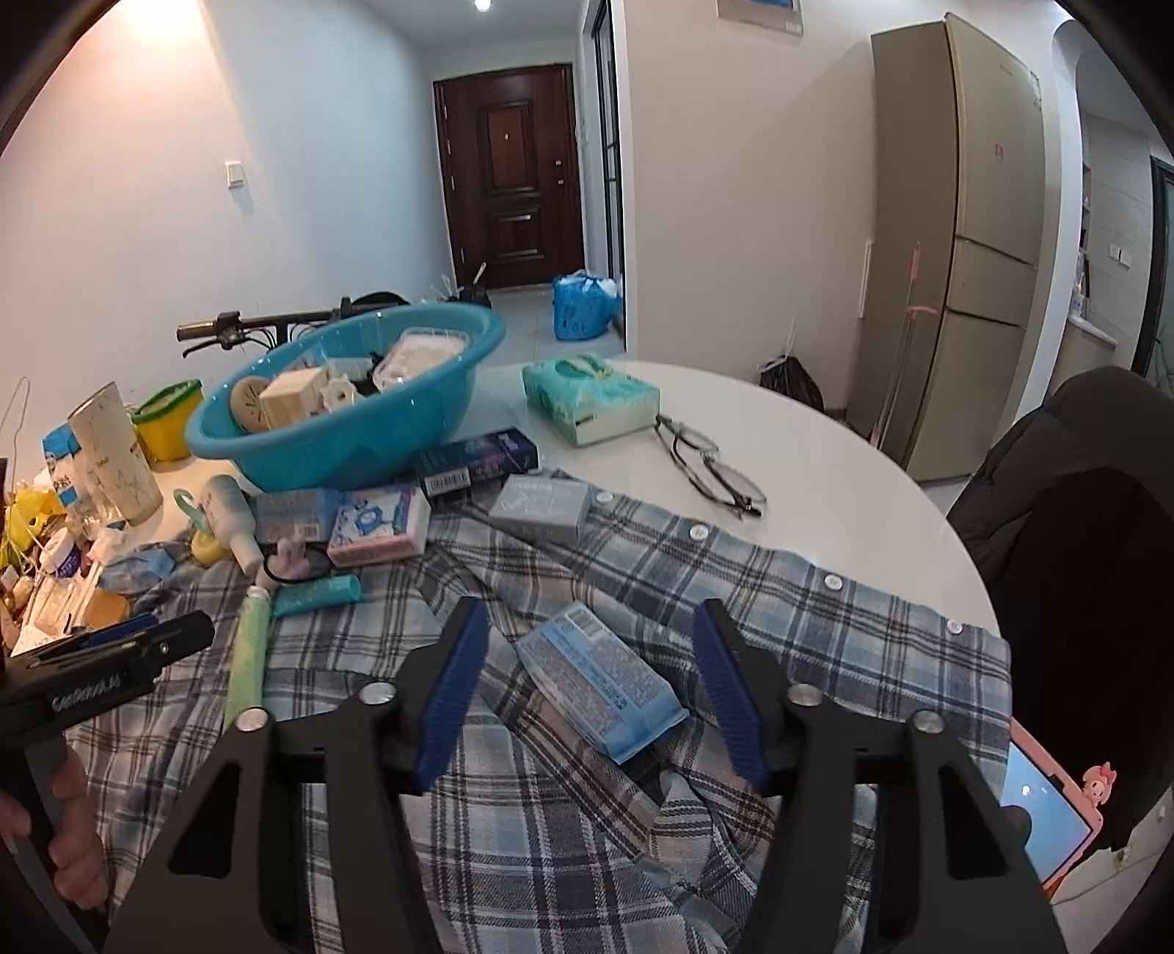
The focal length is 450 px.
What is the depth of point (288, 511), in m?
0.295
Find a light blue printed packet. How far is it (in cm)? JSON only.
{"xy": [601, 687], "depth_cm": 18.5}
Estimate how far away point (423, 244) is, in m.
2.739
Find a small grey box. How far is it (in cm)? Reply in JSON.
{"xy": [536, 508], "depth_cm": 30.2}
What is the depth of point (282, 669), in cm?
22.0
